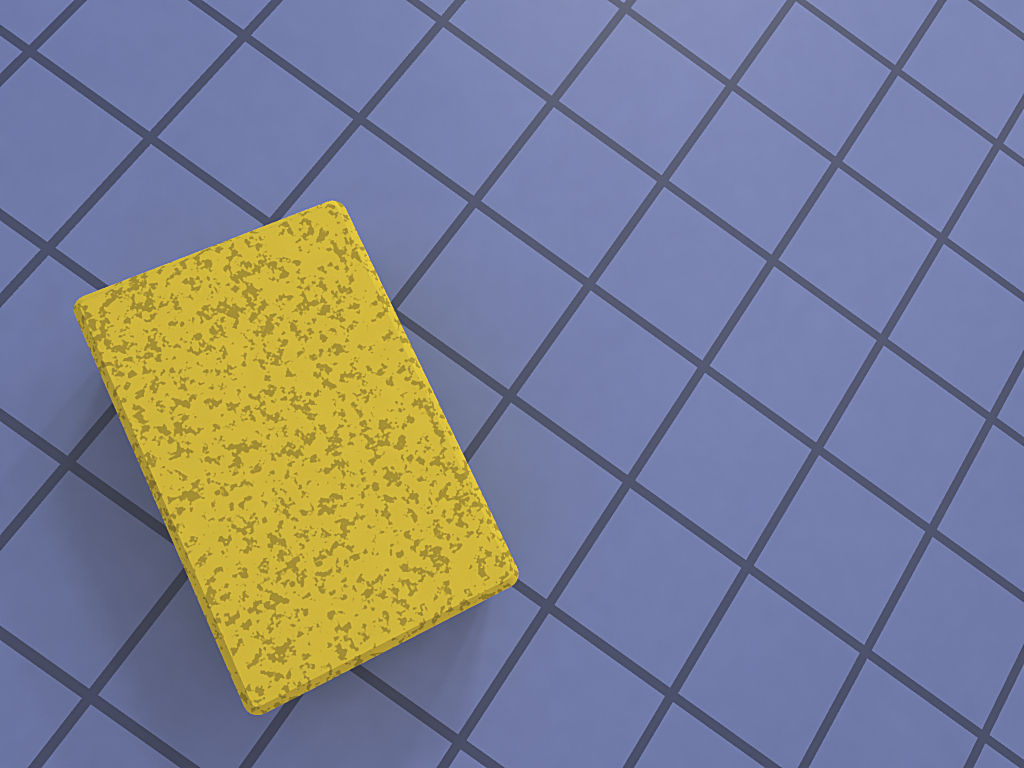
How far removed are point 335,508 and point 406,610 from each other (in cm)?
2.8

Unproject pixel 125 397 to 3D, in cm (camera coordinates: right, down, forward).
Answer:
(-8.6, 0.3, 19.6)

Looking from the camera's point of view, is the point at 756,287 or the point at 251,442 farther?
the point at 756,287

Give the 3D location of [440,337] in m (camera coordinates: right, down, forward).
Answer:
(-0.020, -0.013, 0.249)

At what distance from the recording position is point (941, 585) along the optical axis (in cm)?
25.7

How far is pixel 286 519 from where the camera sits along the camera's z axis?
7.74 inches

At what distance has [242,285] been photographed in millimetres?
205

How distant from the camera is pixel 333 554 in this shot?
197 mm

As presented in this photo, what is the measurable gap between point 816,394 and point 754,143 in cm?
8.1

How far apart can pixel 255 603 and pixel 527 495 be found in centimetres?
8.1

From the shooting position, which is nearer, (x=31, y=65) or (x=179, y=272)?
(x=179, y=272)

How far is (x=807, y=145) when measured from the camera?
27.9 centimetres

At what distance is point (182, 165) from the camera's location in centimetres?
24.7

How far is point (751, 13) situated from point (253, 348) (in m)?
0.194

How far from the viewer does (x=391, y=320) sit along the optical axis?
0.209m

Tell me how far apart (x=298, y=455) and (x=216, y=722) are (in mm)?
76

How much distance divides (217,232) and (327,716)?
132 mm

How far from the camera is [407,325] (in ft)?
0.814

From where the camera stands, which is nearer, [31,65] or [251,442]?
[251,442]

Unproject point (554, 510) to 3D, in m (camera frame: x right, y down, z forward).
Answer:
(0.012, 0.035, 0.244)

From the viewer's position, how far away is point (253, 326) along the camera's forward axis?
204mm
